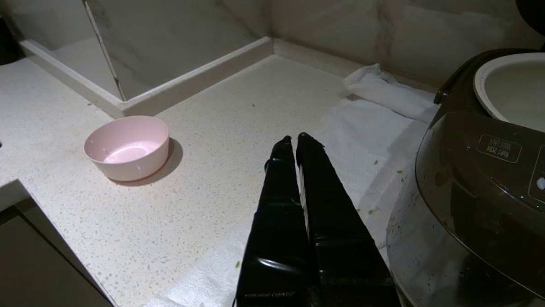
Question: Estimate the true distance between the raised lid @ (541,13) and the pale pink bowl @ (127,148). Roughly is fine.
Answer: 59 cm.

Question: Estimate the true distance between point (523,302) and the dark rice cooker @ (484,198). Roughly is fine.
Answer: 6 cm.

Question: Estimate the true distance between point (188,235) and point (74,222). Roughly is fine.
Answer: 16 cm.

